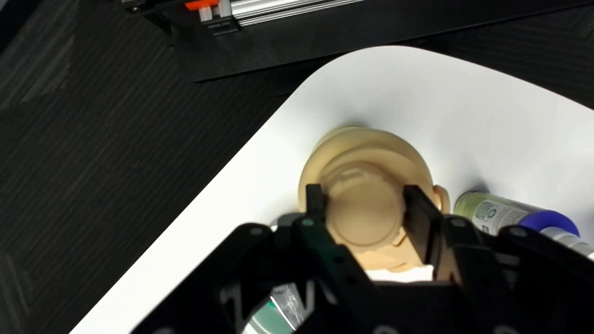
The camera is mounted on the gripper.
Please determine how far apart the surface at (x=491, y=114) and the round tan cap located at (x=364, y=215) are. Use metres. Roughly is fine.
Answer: 0.3 m.
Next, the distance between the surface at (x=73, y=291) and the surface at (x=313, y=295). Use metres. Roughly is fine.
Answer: 1.5 m.
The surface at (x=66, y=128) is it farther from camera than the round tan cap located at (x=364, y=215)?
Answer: Yes.
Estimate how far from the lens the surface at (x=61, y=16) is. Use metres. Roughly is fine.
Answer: 1.2 m.
